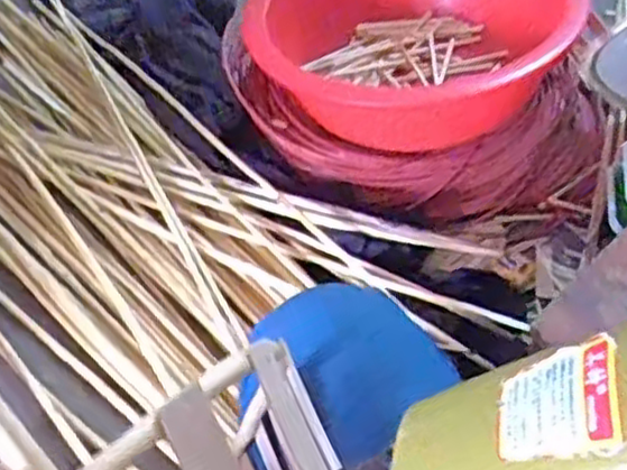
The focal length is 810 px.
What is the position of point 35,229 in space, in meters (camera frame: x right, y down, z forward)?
(-0.349, -0.007, 1.044)

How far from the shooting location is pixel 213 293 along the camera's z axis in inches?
38.35

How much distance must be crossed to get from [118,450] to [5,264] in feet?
2.63

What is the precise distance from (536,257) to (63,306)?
604mm

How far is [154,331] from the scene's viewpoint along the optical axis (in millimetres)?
944

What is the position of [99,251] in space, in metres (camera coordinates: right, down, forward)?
(-0.262, 0.021, 1.012)

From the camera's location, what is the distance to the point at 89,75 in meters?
1.22

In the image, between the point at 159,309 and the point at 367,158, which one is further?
the point at 367,158

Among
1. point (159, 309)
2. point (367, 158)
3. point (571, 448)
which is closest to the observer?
point (571, 448)

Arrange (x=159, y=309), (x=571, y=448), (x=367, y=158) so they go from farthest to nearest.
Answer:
1. (x=367, y=158)
2. (x=159, y=309)
3. (x=571, y=448)

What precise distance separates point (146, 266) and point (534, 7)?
648 millimetres

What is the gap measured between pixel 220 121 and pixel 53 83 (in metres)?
0.30

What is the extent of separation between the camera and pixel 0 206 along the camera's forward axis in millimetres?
1077

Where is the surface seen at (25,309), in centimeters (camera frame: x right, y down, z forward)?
(-33.9, 8.7, 97.7)

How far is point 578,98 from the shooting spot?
3.915ft

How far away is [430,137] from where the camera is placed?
107.4 centimetres

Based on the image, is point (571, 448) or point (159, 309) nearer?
point (571, 448)

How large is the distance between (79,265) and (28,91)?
363 mm

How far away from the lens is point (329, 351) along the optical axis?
1.679 ft

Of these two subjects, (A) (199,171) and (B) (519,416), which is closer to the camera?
(B) (519,416)

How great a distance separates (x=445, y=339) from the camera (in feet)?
2.93

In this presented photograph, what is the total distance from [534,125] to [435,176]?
0.17 m

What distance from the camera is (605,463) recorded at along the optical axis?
6.20 inches
